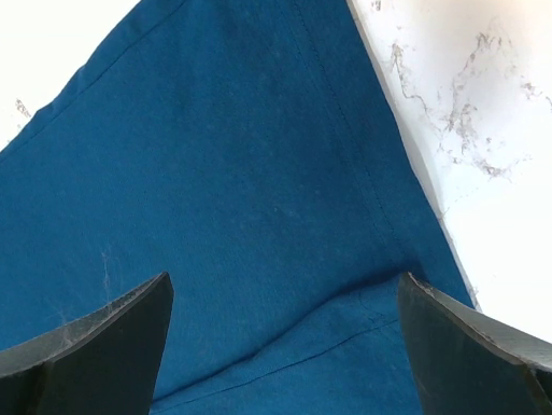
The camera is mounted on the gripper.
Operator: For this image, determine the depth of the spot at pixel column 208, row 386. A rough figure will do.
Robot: ~25 centimeters.
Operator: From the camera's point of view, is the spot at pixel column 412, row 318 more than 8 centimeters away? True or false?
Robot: True.
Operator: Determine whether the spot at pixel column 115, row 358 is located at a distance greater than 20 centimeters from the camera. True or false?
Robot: False.
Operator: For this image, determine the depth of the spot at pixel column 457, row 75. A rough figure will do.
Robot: ~16 centimeters.
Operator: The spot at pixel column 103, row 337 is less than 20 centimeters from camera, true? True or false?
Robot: True.
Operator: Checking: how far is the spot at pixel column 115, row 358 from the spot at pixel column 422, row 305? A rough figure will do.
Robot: ~8 centimeters.
